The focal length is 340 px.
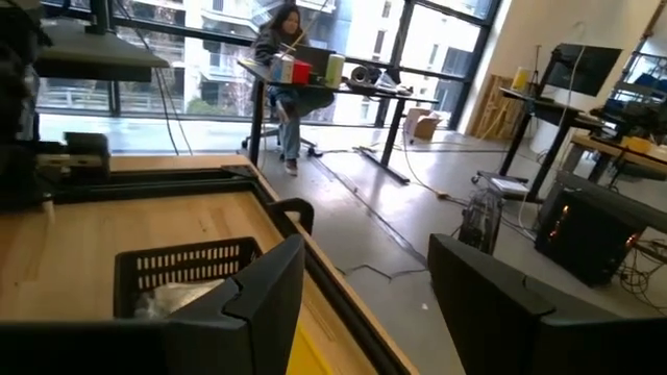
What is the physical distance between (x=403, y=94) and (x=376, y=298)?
5.875 feet

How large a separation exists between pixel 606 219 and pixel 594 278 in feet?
1.301

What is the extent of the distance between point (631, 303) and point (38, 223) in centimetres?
283.6

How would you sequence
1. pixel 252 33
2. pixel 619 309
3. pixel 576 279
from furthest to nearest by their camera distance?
pixel 252 33 → pixel 576 279 → pixel 619 309

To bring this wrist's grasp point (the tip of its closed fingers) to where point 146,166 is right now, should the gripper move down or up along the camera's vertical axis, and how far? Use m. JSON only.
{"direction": "up", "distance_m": 0.059}

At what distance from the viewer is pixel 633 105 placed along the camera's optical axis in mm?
2592

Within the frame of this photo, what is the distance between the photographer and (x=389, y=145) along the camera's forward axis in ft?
11.090

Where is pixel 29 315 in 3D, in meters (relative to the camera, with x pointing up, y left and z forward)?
(-0.130, 0.315, 0.338)

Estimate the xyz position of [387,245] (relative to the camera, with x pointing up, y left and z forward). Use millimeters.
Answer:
(-372, -301, 2167)

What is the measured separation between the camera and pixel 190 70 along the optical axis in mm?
3244

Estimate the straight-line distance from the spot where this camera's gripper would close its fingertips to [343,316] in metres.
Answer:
0.336

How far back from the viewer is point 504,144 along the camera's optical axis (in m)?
5.441

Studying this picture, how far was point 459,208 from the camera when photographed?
9.530 feet

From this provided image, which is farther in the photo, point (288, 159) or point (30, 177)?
point (288, 159)

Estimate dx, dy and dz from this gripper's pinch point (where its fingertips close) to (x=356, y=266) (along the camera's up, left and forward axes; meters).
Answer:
(-0.428, -0.084, 1.803)

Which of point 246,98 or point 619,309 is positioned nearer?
point 619,309

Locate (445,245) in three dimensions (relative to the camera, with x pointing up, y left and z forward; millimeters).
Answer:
(-16, -29, 94)

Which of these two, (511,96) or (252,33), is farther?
(252,33)

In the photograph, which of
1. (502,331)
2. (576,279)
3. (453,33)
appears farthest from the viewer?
(453,33)

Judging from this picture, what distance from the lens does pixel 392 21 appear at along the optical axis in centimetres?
400.1

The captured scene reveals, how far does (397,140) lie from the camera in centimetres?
427.9

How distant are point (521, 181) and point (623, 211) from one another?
4.283 feet

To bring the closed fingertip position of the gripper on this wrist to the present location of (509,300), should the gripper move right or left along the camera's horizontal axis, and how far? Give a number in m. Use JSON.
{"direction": "right", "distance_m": 0.022}

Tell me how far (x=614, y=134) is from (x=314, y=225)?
2367mm

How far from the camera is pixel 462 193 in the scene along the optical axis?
10.541 ft

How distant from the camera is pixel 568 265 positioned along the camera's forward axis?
232.6cm

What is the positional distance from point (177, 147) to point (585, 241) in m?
3.130
